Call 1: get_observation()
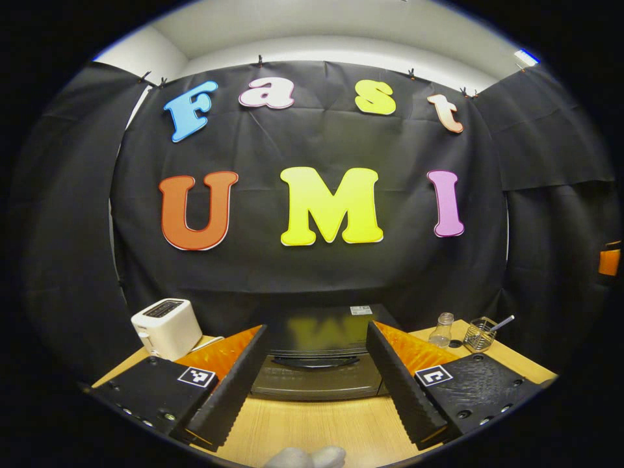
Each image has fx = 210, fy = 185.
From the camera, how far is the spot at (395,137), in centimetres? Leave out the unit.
65.8

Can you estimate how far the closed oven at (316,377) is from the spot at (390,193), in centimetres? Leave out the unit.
63.4

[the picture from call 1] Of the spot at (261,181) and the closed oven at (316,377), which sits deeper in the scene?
spot at (261,181)

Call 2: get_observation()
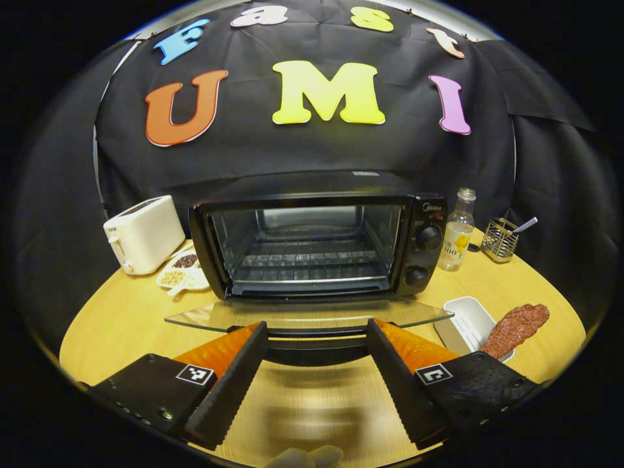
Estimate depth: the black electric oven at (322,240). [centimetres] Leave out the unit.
42.6

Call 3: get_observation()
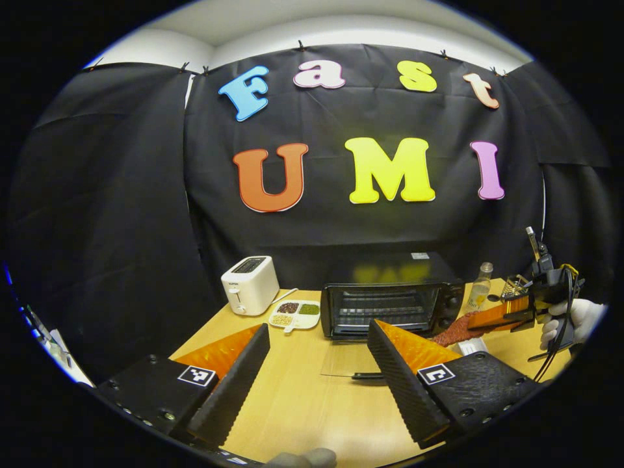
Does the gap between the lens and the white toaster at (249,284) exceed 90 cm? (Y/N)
N

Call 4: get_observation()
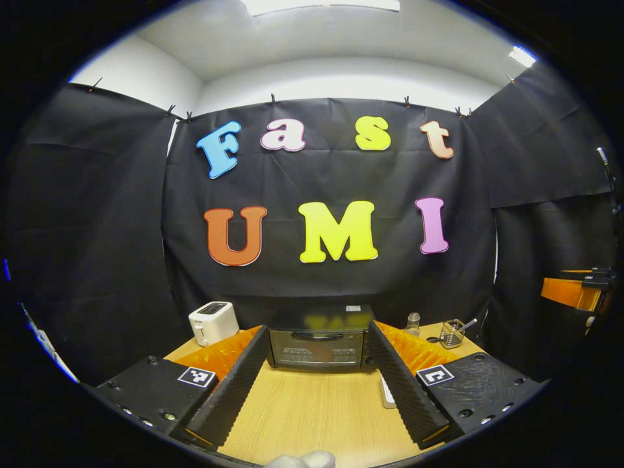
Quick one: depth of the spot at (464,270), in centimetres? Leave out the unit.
80.4

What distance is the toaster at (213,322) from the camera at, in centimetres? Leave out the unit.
59.2

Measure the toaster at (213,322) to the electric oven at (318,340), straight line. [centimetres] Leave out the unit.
38.2

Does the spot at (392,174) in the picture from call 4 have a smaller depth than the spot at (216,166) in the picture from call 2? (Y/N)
N

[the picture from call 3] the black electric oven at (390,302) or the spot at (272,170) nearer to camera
black electric oven at (390,302)

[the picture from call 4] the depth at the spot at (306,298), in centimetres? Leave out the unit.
83.1

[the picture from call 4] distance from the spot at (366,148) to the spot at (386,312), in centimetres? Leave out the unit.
86.5

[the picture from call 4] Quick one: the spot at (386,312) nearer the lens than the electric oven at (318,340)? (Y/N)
N

